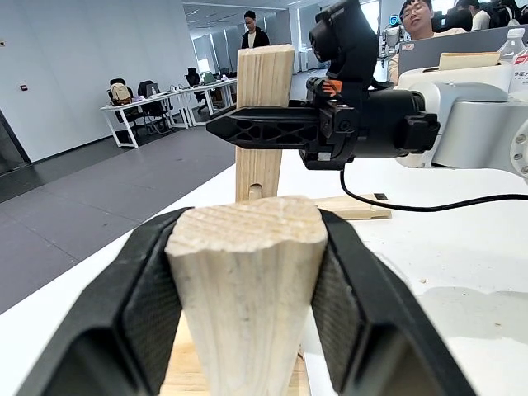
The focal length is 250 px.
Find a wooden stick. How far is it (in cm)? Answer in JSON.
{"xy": [246, 259], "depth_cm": 6.9}
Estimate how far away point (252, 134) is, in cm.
17.6
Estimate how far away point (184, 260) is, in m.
0.068
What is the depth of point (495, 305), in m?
0.261
